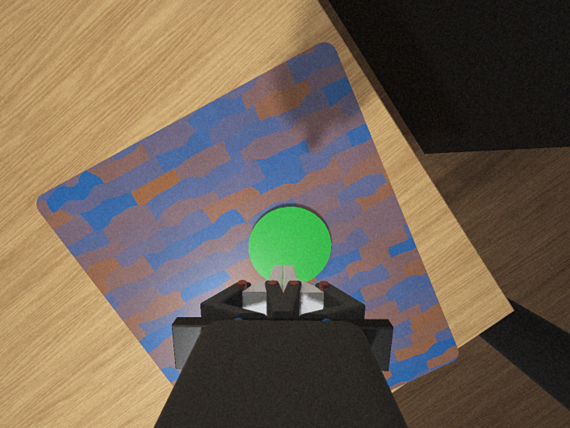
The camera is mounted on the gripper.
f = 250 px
Determine whether the spot at pixel [100, 72] is located at a distance greater than 0.1m from the camera.
[A] No
[B] Yes
Answer:
[B] Yes
I want to know how far the spot at pixel [528, 262] is from the camera.
[A] 1.042m
[B] 1.714m
Answer:
[A] 1.042m
the coaster at [290, 242] further than 0.17m from cam
[A] Yes
[B] No
Answer:
[A] Yes
At what distance from the camera does the spot at pixel [526, 314] appear?
[A] 0.405m
[B] 0.737m
Answer:
[A] 0.405m
Camera distance of the spot at pixel [377, 291]?
[A] 0.284m
[B] 0.399m
[C] 0.560m
Answer:
[A] 0.284m
Depth of the spot at pixel [155, 116] from the viewer?
[A] 0.410m
[B] 0.232m
[C] 0.723m
Answer:
[B] 0.232m
